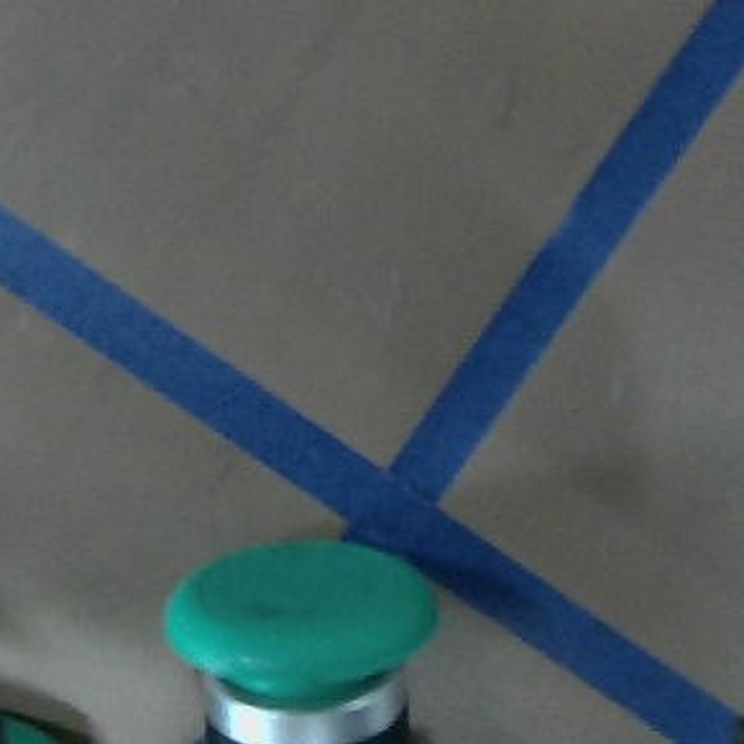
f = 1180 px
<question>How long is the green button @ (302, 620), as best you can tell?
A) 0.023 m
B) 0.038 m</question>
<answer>B</answer>
